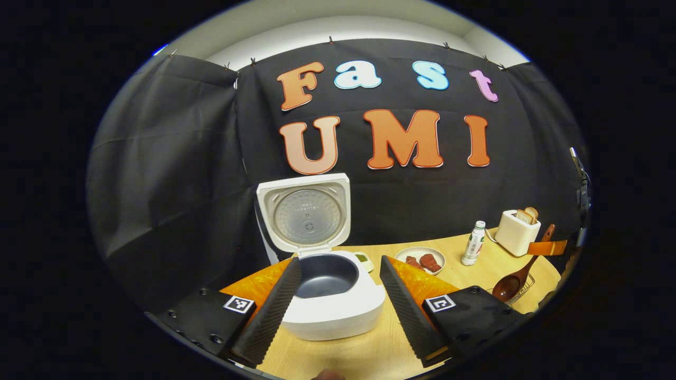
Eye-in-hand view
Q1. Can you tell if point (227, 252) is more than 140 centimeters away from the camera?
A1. no

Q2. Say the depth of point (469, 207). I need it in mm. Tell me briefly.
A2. The depth of point (469, 207) is 633 millimeters.

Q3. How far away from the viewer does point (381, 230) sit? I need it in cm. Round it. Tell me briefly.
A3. From the viewpoint of this photo, point (381, 230) is 80 centimeters away.

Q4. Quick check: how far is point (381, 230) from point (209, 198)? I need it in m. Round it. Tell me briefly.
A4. distance from point (381, 230) to point (209, 198) is roughly 0.87 meters

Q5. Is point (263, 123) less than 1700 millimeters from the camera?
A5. yes

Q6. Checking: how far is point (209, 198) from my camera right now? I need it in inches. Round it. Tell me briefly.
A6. The range from the camera to point (209, 198) is 25 inches.

